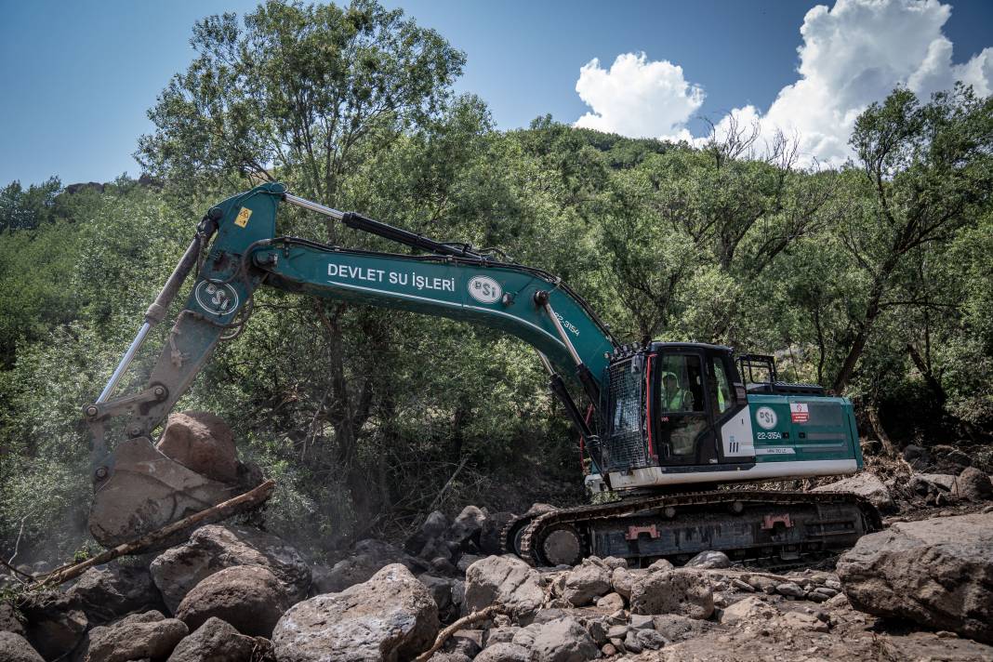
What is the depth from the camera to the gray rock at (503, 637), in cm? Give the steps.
Opposite edges: (485, 636), (519, 629)
True span across the line of sight ≈ 27.2 cm
Apparent span = sqrt((519 - 485)^2 + (636 - 629)^2) = 35 px
Focal length ≈ 710 px
Depth = focal length * true span / apparent span = 710 * 27.2 / 35 = 551.8 cm
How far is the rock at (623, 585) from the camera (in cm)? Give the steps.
Opposite edges: (625, 568), (625, 597)
True span across the line of sight ≈ 26.5 cm
Apparent span = 597 - 568 = 29 px
Depth = focal length * true span / apparent span = 710 * 26.5 / 29 = 648.8 cm
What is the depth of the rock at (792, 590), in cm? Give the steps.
Opposite edges: (775, 587), (806, 593)
True span across the line of sight ≈ 29.3 cm
Apparent span = sqrt((806 - 775)^2 + (593 - 587)^2) = 32 px
Depth = focal length * true span / apparent span = 710 * 29.3 / 32 = 650.1 cm
